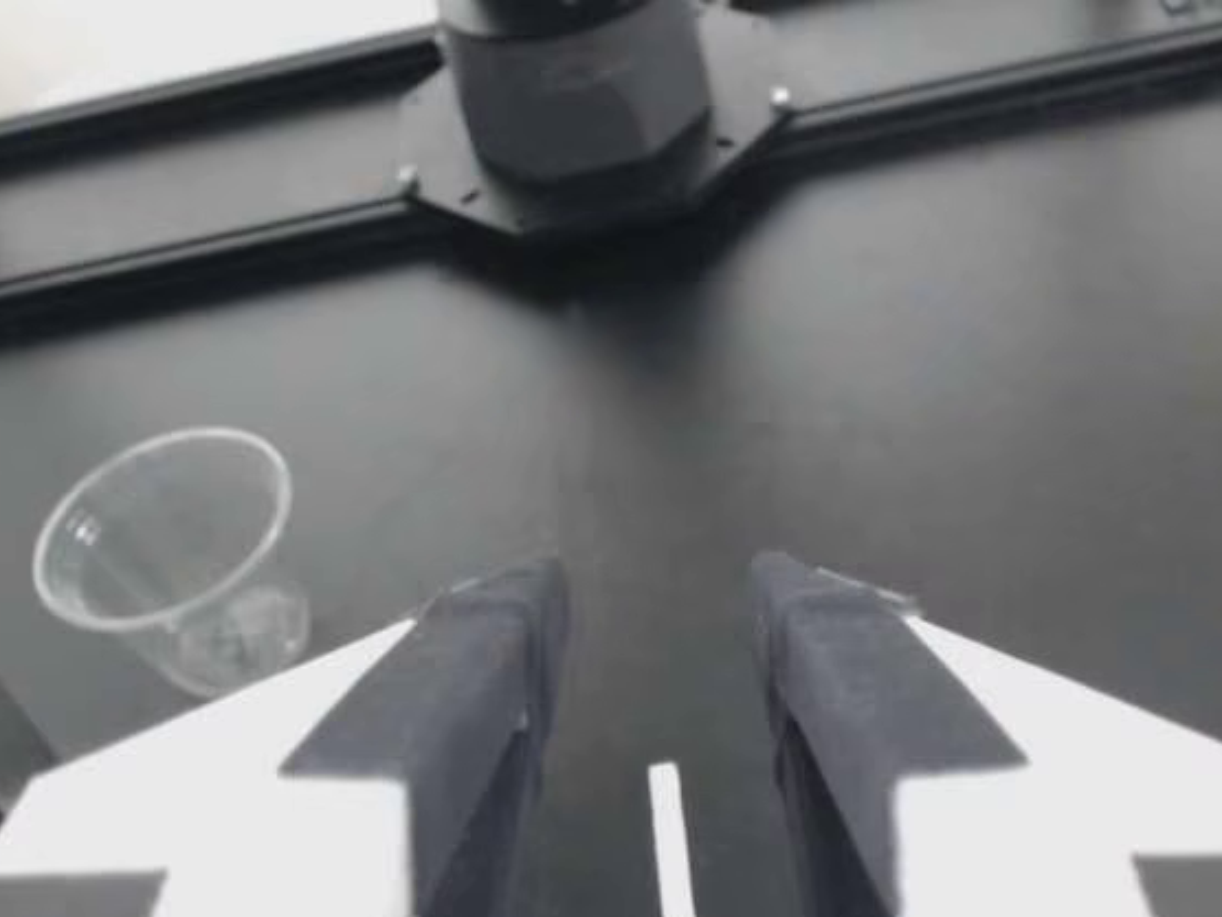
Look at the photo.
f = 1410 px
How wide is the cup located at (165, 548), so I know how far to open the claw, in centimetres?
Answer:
about 8.2 centimetres
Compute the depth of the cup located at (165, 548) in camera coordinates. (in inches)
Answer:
about 21.3 inches
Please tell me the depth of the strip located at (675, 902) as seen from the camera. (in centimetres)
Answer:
about 43.7 centimetres
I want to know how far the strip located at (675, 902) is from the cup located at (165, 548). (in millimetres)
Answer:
about 248 millimetres
